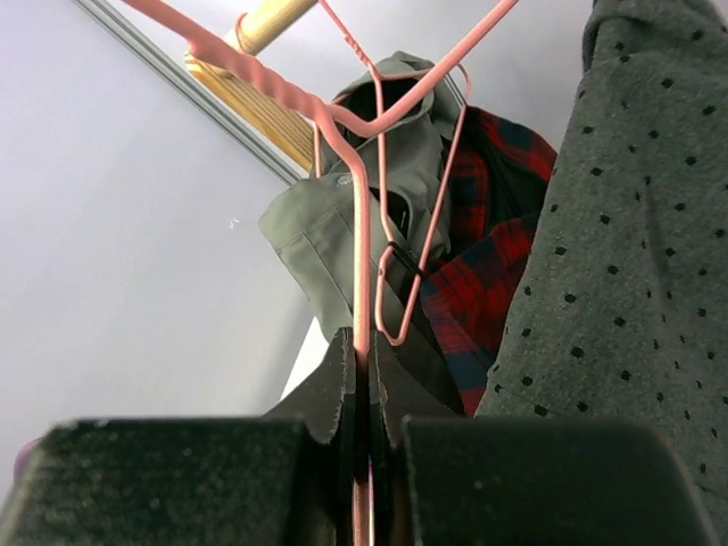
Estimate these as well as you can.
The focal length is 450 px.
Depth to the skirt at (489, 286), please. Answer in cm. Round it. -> The estimated depth of the skirt at (489, 286) from the camera is 40 cm.
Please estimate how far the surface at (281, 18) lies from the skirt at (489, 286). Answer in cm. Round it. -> The direct distance between the surface at (281, 18) and the skirt at (489, 286) works out to 28 cm.
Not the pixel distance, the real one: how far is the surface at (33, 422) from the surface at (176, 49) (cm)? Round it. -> The distance of the surface at (33, 422) from the surface at (176, 49) is about 72 cm.
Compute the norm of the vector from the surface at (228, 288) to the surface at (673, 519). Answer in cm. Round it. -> Going straight from the surface at (228, 288) to the surface at (673, 519) covers 101 cm.
